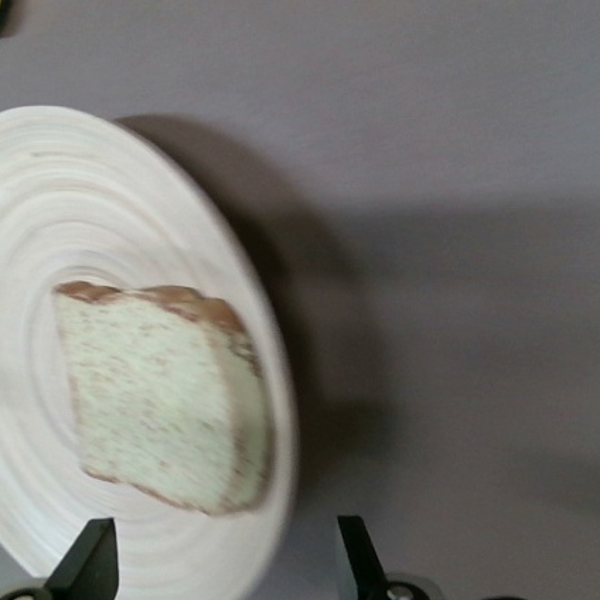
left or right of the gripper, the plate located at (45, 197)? left
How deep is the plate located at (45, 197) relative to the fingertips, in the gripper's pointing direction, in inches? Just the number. 6.0
